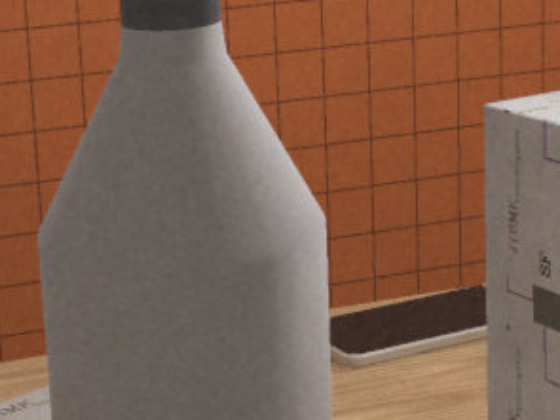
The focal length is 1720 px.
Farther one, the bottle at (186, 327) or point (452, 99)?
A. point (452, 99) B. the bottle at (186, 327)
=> A.
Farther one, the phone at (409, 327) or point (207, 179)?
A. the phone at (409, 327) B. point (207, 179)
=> A.
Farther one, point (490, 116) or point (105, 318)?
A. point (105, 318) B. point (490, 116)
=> B.
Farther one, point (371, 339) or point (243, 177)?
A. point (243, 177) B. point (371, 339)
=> B.
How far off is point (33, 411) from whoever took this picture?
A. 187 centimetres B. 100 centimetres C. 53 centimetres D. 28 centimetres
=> B.
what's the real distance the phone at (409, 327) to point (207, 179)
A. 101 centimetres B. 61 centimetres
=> B.
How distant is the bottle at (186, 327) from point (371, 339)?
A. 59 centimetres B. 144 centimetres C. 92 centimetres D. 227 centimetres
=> A.
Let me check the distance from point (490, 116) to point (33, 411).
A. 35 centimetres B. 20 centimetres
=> A.
